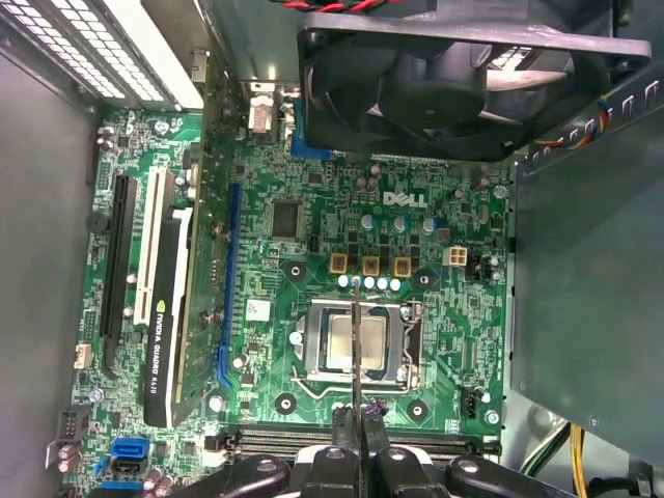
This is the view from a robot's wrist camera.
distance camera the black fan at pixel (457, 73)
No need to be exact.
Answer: 5 inches
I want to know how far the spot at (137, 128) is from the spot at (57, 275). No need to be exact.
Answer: 4 inches
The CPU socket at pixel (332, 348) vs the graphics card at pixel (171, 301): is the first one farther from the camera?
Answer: Yes
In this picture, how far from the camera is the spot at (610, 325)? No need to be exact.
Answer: 7 inches
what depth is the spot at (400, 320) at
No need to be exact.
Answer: 9 inches
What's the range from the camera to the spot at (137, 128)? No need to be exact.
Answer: 9 inches
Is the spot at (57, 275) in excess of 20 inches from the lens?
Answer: No
